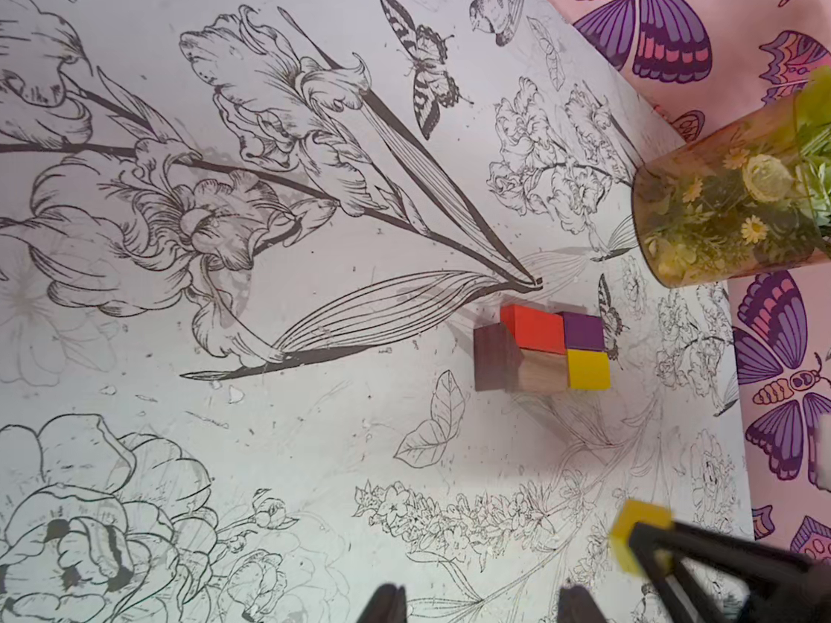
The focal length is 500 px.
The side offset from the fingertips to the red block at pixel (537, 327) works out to 1.5 in right.
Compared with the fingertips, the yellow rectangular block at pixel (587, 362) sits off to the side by 3.3 in right.
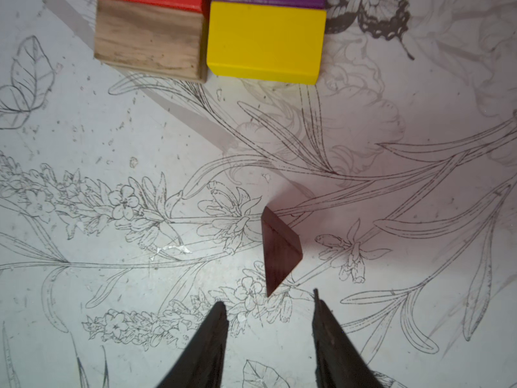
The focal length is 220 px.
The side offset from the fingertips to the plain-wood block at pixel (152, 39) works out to 2.5 in left.
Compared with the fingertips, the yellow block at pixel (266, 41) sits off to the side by 0.1 in left.
